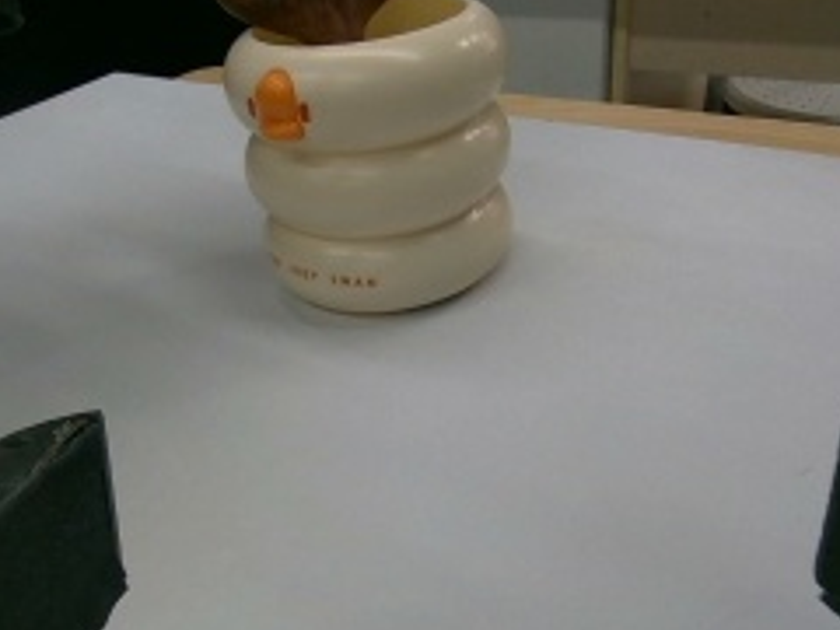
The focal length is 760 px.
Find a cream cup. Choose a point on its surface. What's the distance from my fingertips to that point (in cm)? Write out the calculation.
Where the fingertips would meet: pixel (457, 435), depth ≈ 11.2 cm
Cream cup: pixel (379, 148), depth ≈ 25.6 cm
Forward = object depth − fingertip depth = 25.6 − 11.2 = 14.4 cm
Right of the fingertips ≈ -1.5 cm
Down from the fingertips ≈ -8.8 cm
Straight-line distance = √(forward² + right² + down²) = √(14.4² + (-1.5)² + (-8.8)²) = 16.9 cm
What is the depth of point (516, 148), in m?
0.42
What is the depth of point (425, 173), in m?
0.26
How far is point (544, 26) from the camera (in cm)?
144.3
